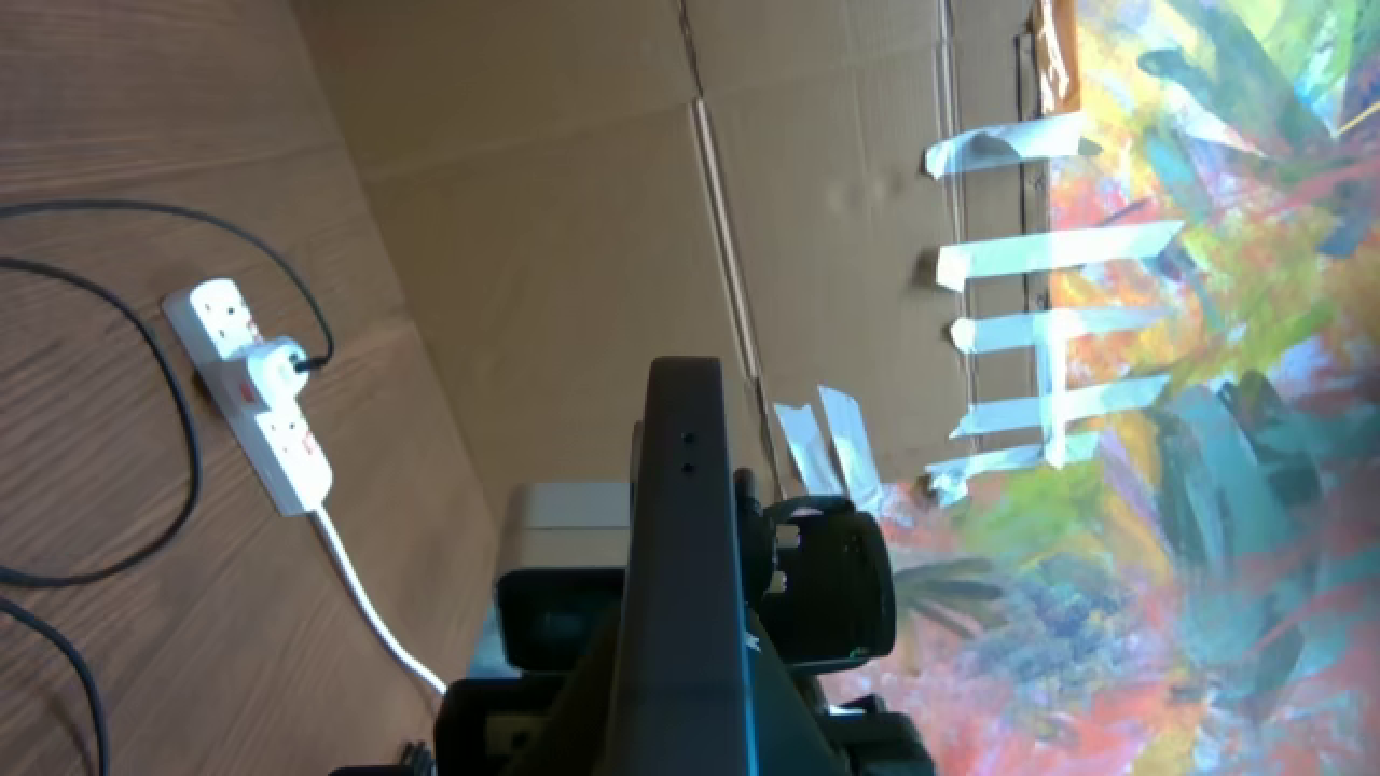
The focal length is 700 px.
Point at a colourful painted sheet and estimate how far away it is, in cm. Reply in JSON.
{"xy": [1137, 591], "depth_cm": 118.7}
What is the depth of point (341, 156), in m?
0.850
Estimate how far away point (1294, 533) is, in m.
1.147
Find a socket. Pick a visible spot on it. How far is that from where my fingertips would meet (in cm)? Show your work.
Where the fingertips would meet: at (684, 637), depth ≈ 9.5 cm
Socket: at (208, 309), depth ≈ 53.7 cm
Forward = object depth - fingertip depth = 53.7 - 9.5 = 44.2 cm
Right of the fingertips ≈ -37.3 cm
Down from the fingertips ≈ -9.5 cm
Distance = sqrt(forward^2 + right^2 + down^2) = sqrt(44.2^2 + (-37.3)^2 + (-9.5)^2) = 58.6 cm
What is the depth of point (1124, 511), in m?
1.120
